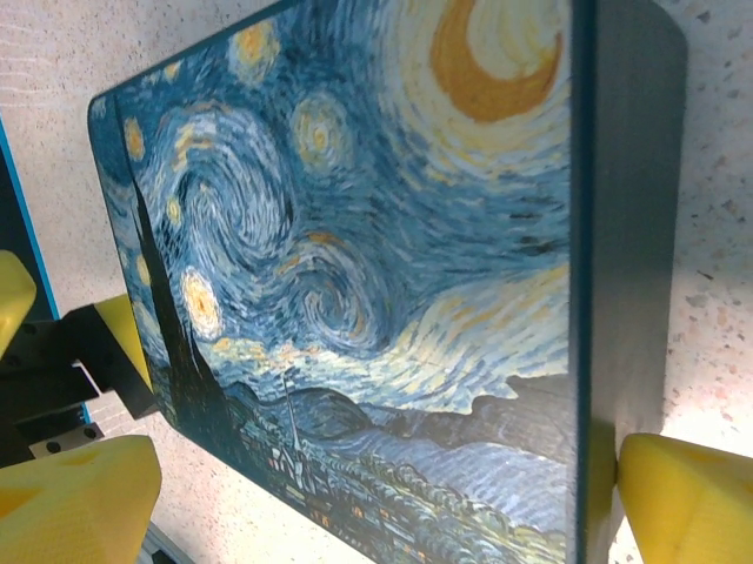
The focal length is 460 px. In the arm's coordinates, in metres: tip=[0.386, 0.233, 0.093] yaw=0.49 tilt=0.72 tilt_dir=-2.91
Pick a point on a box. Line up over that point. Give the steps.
Box: at (377, 259)
Spot straight below the gripper: (396, 449)
Error right in the picture ≈ -0.003 m
Error up in the picture ≈ 0.040 m
Picture right, in the arm's axes = (cos(yaw), sin(yaw)) = (cos(0.49), sin(0.49)) = (0.882, 0.471)
Picture up, in the arm's axes = (-sin(yaw), cos(yaw)) = (-0.471, 0.882)
Move = error right * picture right + error up * picture up = -0.003 * (0.882, 0.471) + 0.040 * (-0.471, 0.882) = (-0.021, 0.034) m
Target = tip + move = (0.386, 0.233) + (-0.021, 0.034) = (0.365, 0.267) m
Length of the move = sqrt((-0.021)^2 + 0.034^2) = 0.040 m
Lined up to begin with (within 0.02 m)? 0.040 >= 0.02, so no
